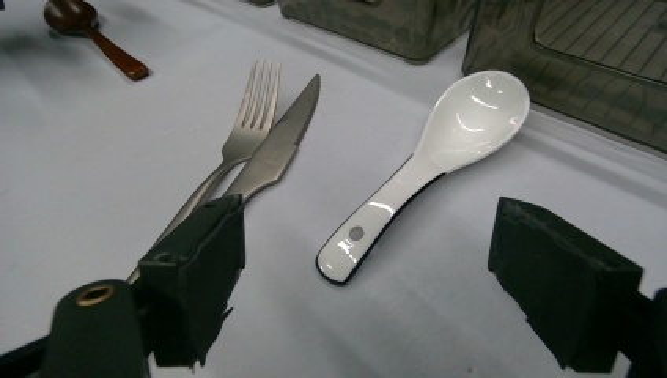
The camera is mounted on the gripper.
Q1. Please report the distance between the lens and the surface at column 483, row 254. Report lengths in cm. Number only.
A1. 13.5

Q2. How far into the scene is the white spoon at column 428, row 169, counting from the camera (cm)? Number only.
A2. 15.1

Q3. What's the camera's distance to the surface at column 33, row 16 (cm)? Number only.
A3. 35.7

